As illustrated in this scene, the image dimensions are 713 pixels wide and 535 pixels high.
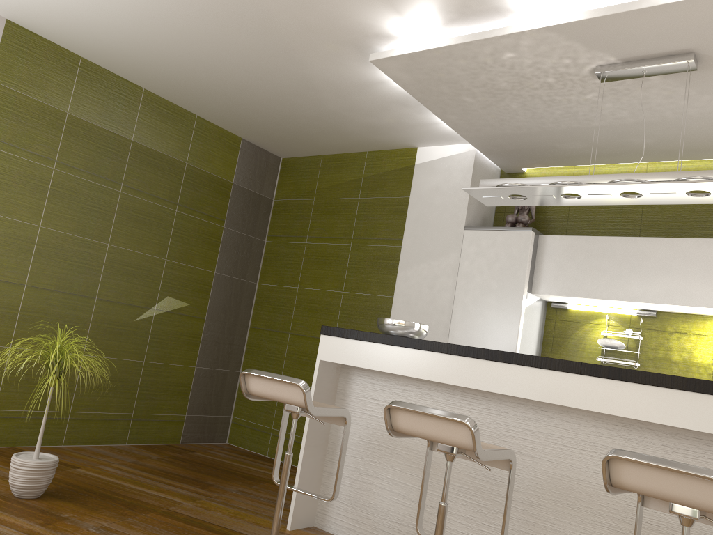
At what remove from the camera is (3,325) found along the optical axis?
4.09 m

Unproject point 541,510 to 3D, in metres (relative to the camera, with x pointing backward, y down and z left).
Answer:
(-2.82, 1.11, -0.84)

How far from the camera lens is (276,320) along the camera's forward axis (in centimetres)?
563

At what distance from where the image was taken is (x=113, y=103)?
4625 millimetres

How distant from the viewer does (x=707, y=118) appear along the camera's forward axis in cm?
355

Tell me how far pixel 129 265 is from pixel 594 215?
11.7 ft

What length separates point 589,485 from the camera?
272 cm

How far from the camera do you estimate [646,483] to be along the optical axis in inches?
74.4

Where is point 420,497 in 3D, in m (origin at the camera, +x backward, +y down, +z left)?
(-2.68, 1.00, -0.28)

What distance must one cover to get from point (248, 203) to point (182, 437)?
2153mm

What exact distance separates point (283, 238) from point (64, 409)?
235 centimetres

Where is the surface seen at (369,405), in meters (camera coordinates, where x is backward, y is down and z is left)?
(-3.49, 0.78, -0.07)

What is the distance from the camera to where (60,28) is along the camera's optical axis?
13.2ft

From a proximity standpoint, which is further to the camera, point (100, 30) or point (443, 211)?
point (443, 211)

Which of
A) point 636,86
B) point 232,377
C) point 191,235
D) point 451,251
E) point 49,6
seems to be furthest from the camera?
point 232,377

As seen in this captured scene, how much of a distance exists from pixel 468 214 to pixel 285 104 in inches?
63.7

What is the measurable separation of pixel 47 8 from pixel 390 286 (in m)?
3.02

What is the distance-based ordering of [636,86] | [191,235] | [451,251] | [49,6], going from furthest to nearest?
[191,235], [451,251], [49,6], [636,86]

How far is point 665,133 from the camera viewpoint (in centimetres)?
384

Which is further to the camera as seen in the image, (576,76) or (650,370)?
(650,370)

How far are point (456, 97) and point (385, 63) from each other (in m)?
0.54

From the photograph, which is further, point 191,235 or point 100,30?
point 191,235

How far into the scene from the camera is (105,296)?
183 inches
